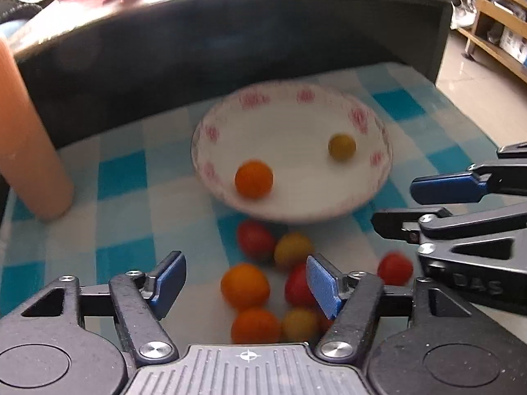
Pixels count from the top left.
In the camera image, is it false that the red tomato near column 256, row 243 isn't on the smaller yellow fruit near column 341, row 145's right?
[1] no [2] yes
1
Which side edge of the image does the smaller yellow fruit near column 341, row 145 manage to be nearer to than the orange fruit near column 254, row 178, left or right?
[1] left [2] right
2
